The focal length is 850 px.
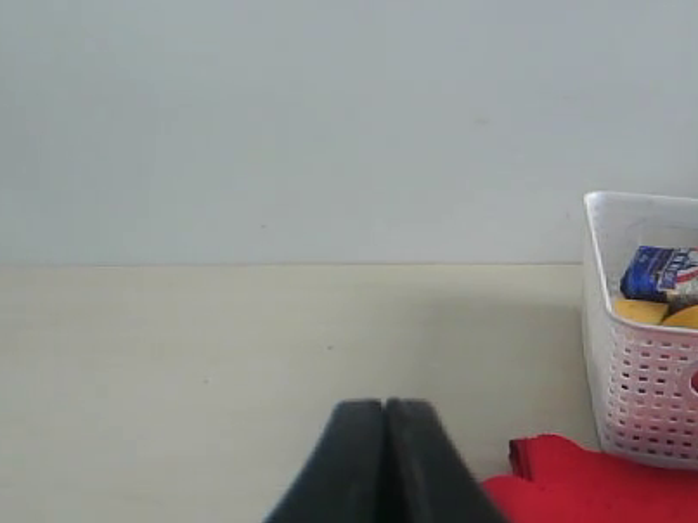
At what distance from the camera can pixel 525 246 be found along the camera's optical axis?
28.77 inches

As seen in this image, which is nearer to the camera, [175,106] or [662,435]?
[662,435]

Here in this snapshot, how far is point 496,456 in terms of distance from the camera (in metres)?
0.501

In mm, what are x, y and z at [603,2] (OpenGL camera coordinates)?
(191, 194, -630)

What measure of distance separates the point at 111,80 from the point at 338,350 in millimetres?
275

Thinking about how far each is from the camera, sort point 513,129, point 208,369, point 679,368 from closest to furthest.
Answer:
point 679,368 < point 208,369 < point 513,129

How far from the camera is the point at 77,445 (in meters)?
0.519

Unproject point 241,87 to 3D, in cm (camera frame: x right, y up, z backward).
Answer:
(-8.4, 13.6, -66.7)

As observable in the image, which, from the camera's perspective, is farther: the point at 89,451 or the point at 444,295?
the point at 444,295

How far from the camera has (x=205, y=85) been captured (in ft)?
2.190

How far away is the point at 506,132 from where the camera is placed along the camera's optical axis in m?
0.681

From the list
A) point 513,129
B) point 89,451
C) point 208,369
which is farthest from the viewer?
point 513,129

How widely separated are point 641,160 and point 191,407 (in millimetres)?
408

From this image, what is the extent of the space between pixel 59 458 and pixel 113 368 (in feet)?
0.314

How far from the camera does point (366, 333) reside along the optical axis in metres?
0.635

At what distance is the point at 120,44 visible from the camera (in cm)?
65.3

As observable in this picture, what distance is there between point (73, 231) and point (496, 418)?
1.306 feet

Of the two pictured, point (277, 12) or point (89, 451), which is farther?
point (277, 12)

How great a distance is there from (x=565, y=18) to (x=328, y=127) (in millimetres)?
201

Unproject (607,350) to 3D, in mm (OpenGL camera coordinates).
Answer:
(143, -50, -471)

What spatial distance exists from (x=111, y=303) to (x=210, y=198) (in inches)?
4.57

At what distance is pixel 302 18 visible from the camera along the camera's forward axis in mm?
640

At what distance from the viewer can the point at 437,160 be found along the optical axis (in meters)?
0.694
